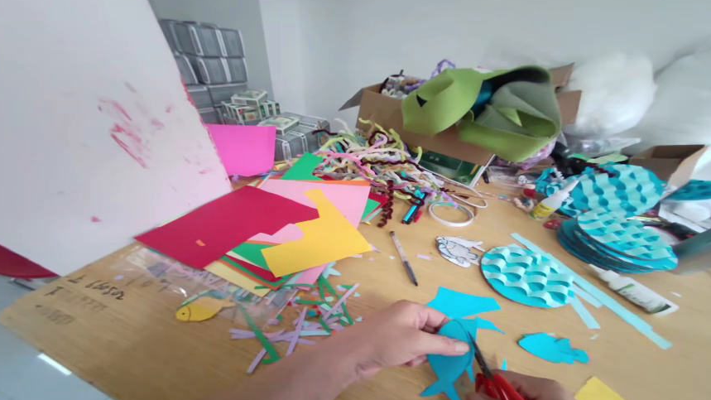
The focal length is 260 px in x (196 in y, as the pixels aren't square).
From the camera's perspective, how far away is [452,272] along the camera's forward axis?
366 mm

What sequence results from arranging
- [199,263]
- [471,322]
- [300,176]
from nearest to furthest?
[471,322], [199,263], [300,176]

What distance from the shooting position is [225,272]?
332mm

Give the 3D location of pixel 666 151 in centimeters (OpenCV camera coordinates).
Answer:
(79.3, -16.1, 66.3)

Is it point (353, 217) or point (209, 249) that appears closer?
point (209, 249)

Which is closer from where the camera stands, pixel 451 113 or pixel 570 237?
pixel 451 113

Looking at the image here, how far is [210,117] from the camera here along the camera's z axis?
75.2 cm

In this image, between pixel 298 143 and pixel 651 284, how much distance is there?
763 mm

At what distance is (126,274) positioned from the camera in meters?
0.325

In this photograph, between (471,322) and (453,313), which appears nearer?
(471,322)

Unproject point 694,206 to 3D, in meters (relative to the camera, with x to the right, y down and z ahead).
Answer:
(0.793, 0.020, 0.573)

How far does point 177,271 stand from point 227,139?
1.530 ft

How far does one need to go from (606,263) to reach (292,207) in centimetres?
54.9

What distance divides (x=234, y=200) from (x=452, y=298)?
411 mm

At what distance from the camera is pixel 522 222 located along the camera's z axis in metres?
0.505

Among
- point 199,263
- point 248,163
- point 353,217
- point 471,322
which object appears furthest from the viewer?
point 248,163

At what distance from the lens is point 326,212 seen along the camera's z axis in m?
0.453

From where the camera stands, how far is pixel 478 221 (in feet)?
1.611

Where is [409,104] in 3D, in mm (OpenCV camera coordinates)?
(92, -205, 479)

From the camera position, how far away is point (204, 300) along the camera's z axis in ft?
0.974

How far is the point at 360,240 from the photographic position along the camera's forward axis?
39.6cm

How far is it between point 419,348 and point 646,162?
91.7 centimetres

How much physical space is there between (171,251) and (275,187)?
223 mm
